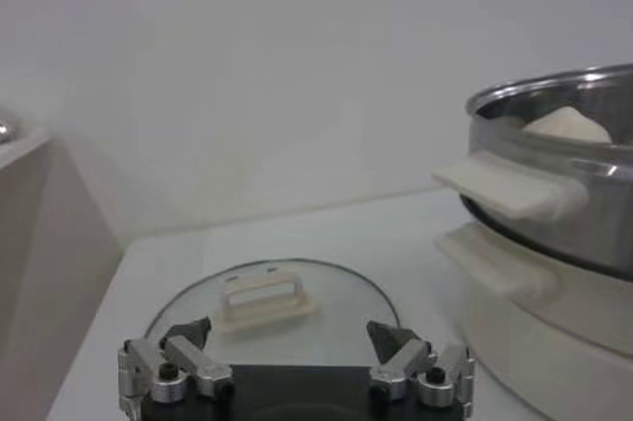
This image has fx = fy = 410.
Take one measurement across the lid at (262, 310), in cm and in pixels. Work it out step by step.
Actual size: about 27.7 cm
Edge pixels: (163, 309), (396, 313)
Size in the image = sqrt((396 - 163)^2 + (313 - 309)^2) = 233 px
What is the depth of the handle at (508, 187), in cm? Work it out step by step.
Actual size: about 8.3 cm
Edge pixels: (443, 167), (578, 210)
Size in the image = sqrt((578 - 443)^2 + (210 - 167)^2) = 142 px
Distance = focal length * actual size / size in the image = 410 * 8.3 / 142 = 24.0 cm
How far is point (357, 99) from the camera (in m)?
0.638
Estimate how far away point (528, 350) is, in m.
0.298
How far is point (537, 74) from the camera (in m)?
0.647
